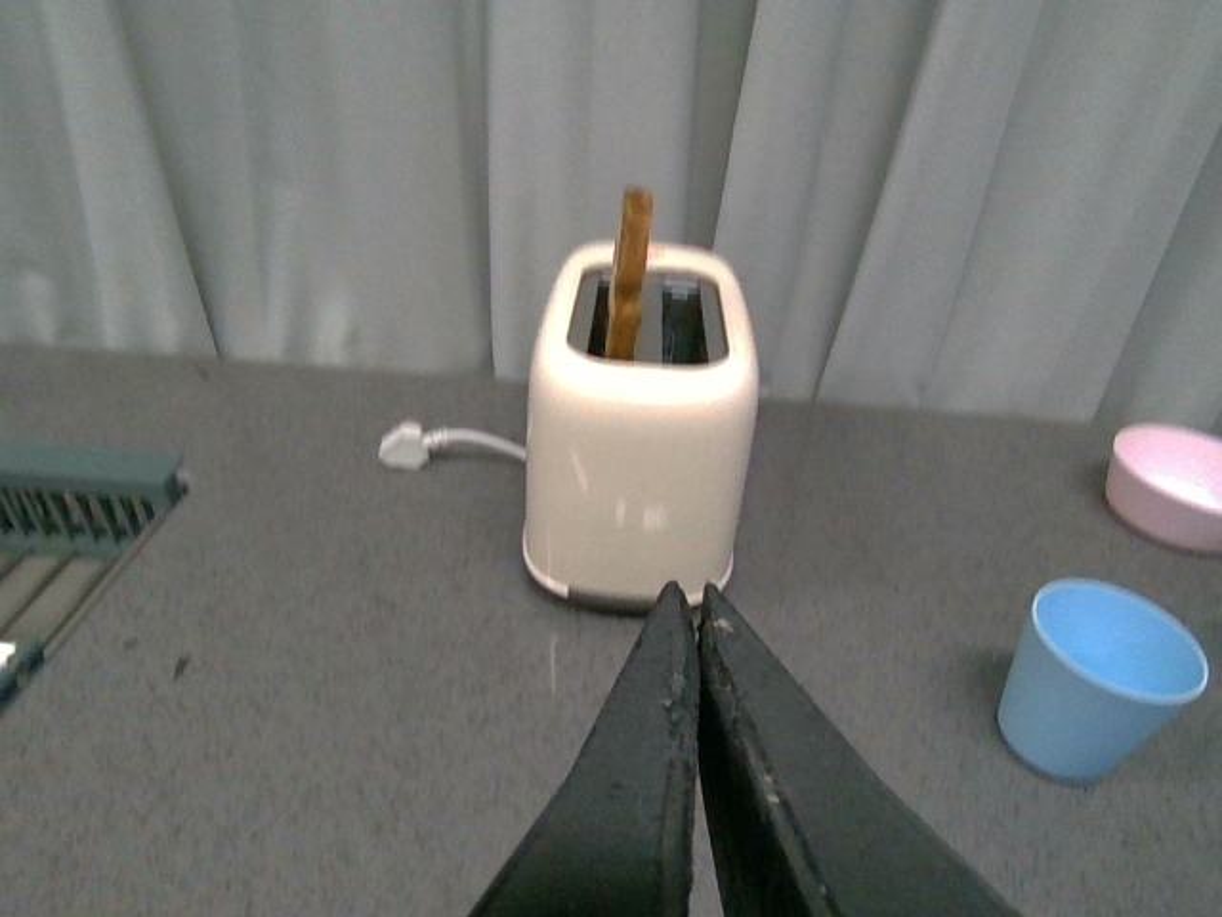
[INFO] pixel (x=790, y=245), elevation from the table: 0.151 metres
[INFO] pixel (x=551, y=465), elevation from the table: 0.107 metres
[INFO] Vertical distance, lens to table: 0.344 metres
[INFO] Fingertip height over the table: 0.272 metres
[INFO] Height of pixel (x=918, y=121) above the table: 0.255 metres
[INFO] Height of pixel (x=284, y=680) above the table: 0.000 metres
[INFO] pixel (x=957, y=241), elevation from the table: 0.168 metres
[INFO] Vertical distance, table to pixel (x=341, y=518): 0.000 metres
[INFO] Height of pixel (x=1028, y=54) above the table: 0.301 metres
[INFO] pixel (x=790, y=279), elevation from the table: 0.121 metres
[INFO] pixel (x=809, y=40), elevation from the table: 0.300 metres
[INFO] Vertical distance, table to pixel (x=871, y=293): 0.120 metres
